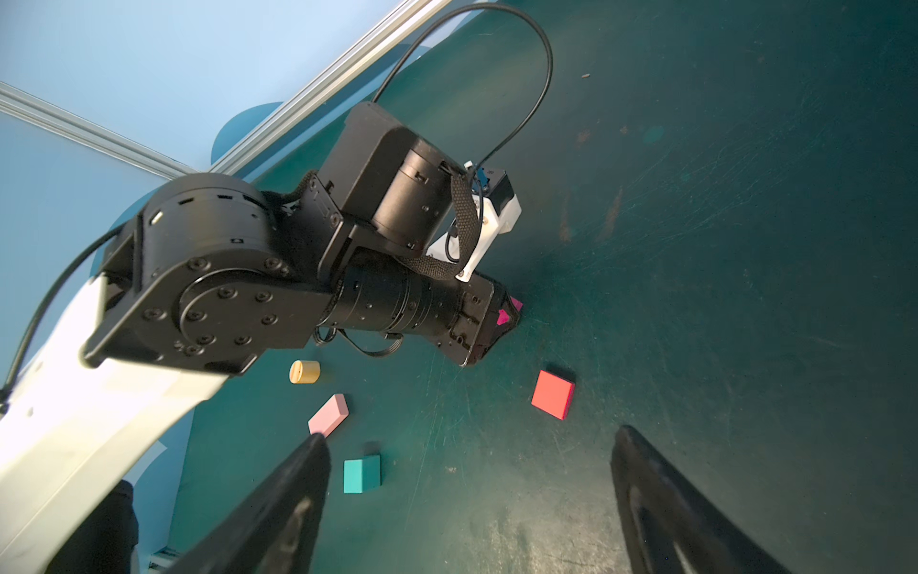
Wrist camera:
If I stand where the camera is, which way do I move my hand to go from the pink block at <326, 419> to the red cube at <552, 393>, left or right? Format: JSON

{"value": "right"}

If I exchange the positions of the red cube at <552, 393> and the teal cube at <365, 469>, which way does the teal cube at <365, 469> travel in this photo, right or left? Format: JSON

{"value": "right"}

